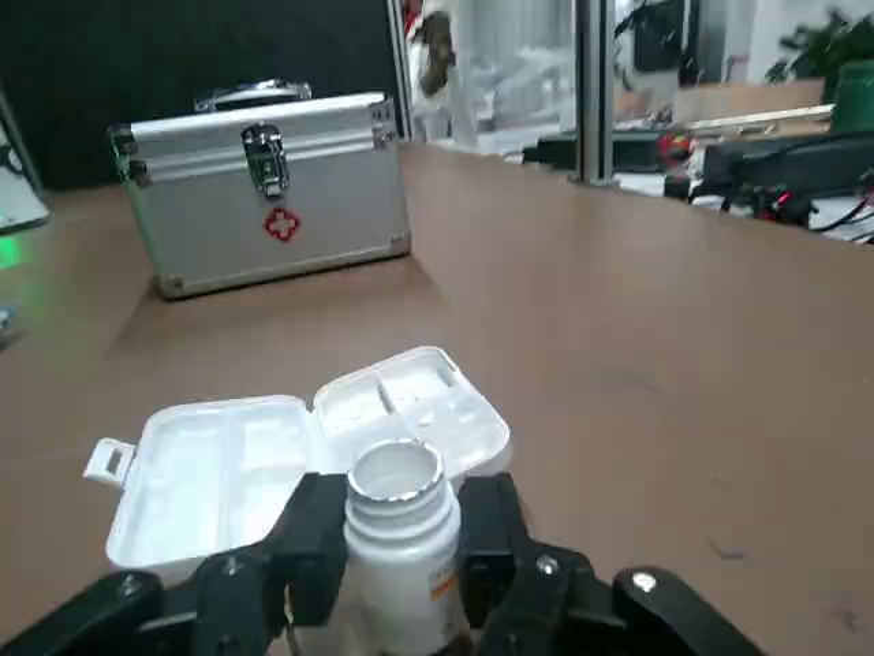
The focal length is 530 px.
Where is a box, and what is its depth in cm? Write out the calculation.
Position in the image: (246, 473)
Opposite edges: (116, 514), (476, 390)
Size in the image = √((476 − 116)² + (514 − 390)²) = 381 px
True size ≈ 15.3 cm
Distance from the camera = focal length × true size / size in the image = 530 × 15.3 / 381 = 21.3 cm
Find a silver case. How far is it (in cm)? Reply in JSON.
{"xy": [258, 186], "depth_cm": 48.0}
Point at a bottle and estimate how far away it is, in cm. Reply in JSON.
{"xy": [399, 507], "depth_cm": 11.8}
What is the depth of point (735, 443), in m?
0.234
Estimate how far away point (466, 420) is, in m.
0.230
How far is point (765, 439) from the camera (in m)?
0.234
